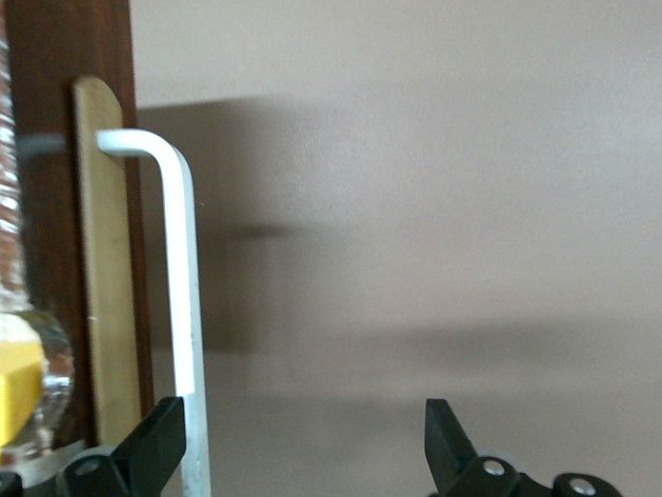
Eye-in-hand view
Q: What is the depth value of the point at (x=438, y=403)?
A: 13.9 cm
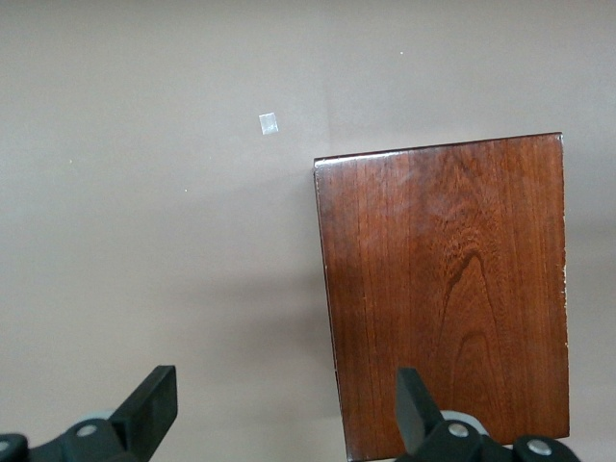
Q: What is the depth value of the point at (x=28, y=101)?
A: 55.9 cm
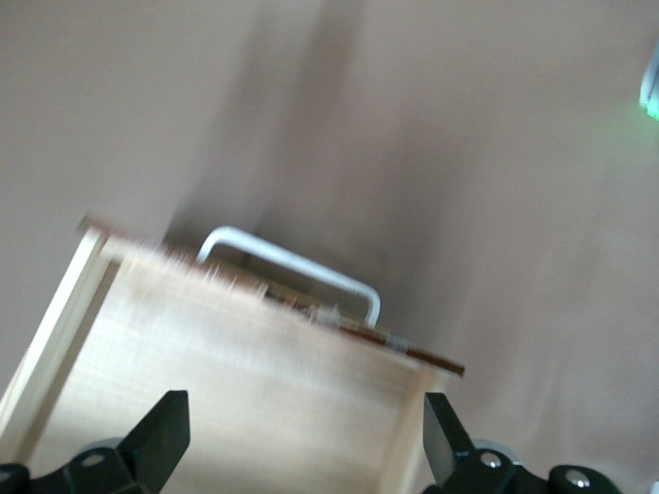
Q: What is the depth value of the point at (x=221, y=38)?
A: 47.8 cm
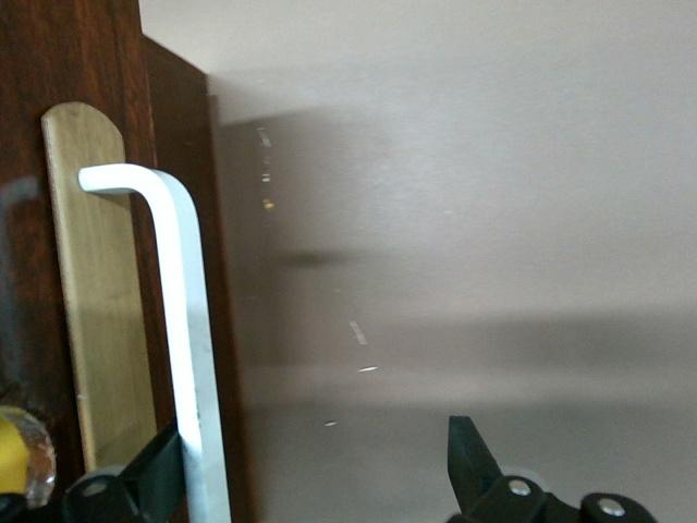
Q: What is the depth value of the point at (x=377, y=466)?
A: 27.8 cm
